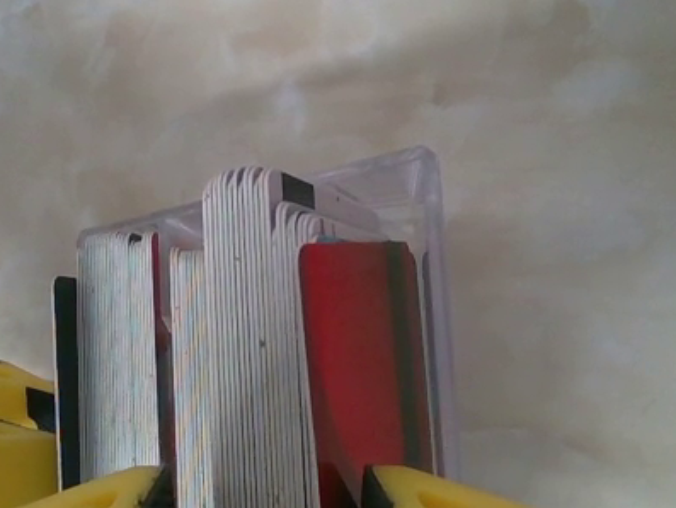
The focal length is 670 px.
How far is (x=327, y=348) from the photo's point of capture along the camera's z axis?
10.9cm

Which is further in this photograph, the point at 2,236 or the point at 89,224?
the point at 2,236

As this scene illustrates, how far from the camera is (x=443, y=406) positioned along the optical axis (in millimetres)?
164

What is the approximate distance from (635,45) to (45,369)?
0.206 meters

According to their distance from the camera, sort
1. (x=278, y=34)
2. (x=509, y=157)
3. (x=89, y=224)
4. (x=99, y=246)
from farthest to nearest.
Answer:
(x=89, y=224) → (x=278, y=34) → (x=509, y=157) → (x=99, y=246)

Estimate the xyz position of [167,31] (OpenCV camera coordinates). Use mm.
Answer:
(-57, -74, 217)

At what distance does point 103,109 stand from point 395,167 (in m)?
0.112

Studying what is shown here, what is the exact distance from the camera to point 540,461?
0.159 meters

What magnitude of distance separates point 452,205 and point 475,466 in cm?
6.3

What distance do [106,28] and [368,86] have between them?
10.7 cm

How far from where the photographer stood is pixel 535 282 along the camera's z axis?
0.162 meters

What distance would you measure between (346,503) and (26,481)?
7.0 centimetres

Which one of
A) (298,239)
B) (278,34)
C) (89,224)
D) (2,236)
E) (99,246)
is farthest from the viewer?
(2,236)

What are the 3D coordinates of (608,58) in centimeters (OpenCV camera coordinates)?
(6.1, -4.5, 15.9)

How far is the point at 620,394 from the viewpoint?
0.502ft

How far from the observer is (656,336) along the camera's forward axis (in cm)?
15.1

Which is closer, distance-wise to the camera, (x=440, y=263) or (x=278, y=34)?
(x=440, y=263)

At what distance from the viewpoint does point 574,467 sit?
156mm

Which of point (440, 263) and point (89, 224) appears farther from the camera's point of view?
point (89, 224)

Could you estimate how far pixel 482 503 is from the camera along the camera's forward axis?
8.0cm

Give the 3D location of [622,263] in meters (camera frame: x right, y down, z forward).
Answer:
(0.062, 0.002, 0.155)

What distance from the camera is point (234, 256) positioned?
11.2 centimetres
